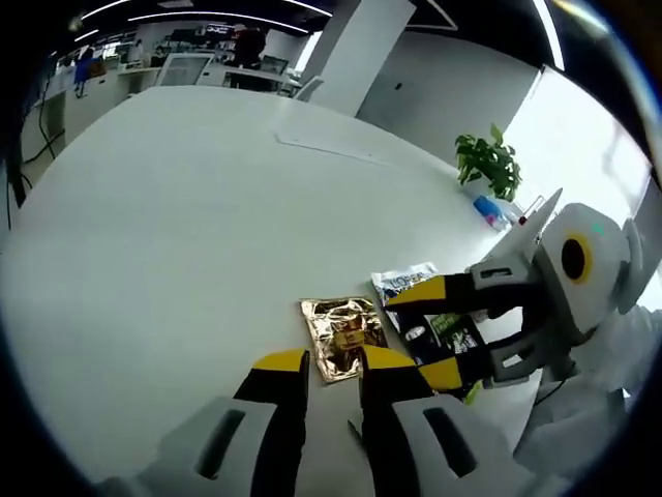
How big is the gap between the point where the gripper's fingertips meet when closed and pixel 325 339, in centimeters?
2.3

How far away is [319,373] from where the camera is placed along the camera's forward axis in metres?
0.126

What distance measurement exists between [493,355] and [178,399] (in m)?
0.187

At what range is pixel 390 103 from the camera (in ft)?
9.025

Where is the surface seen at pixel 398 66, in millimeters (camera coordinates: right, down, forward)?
(997, -2851, 2458)

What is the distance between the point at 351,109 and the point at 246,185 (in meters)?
3.060

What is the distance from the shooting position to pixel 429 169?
0.783m

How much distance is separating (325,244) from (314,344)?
0.101 m

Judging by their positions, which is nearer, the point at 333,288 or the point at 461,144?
the point at 333,288

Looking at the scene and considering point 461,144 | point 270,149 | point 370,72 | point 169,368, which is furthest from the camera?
point 370,72

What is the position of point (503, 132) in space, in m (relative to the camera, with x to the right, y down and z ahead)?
(1.875, -1.301, 1.647)

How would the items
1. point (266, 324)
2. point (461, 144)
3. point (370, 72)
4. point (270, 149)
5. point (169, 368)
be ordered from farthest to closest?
point (370, 72) → point (461, 144) → point (270, 149) → point (266, 324) → point (169, 368)

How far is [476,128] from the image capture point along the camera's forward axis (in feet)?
6.234

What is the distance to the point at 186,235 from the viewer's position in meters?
0.151

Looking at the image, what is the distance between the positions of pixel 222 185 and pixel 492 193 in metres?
1.001

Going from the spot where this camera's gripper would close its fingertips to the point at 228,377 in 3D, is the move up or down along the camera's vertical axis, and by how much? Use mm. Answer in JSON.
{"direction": "down", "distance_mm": 24}

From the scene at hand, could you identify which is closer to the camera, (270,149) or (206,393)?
(206,393)

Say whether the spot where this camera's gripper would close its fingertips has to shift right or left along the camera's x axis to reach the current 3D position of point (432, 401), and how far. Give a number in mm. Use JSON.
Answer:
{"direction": "right", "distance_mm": 34}

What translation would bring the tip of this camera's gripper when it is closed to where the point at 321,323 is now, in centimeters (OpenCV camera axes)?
(-0.8, 0.3, 2.7)

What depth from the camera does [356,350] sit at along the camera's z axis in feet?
0.476

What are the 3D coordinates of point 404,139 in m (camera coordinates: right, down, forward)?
(0.985, -1.544, 2.723)

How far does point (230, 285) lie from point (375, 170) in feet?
1.286

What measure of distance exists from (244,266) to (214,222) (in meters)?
0.055

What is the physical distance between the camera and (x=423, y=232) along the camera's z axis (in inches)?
12.93

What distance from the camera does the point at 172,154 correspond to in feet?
0.692

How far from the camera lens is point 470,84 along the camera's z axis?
1765 millimetres
